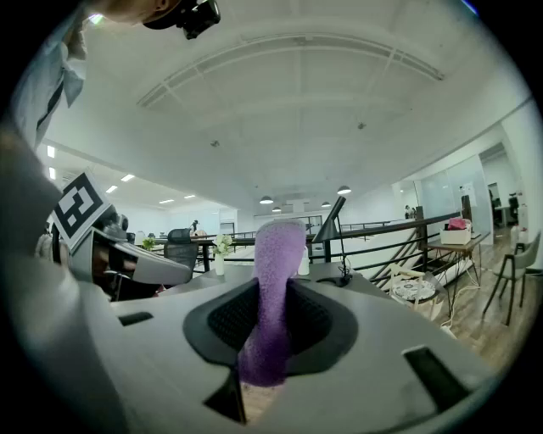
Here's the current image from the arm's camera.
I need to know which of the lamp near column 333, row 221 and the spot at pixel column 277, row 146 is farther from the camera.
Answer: The spot at pixel column 277, row 146
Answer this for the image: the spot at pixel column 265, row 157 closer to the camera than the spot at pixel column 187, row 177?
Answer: No
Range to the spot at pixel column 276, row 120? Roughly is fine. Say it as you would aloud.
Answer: Two hundred forty-eight centimetres
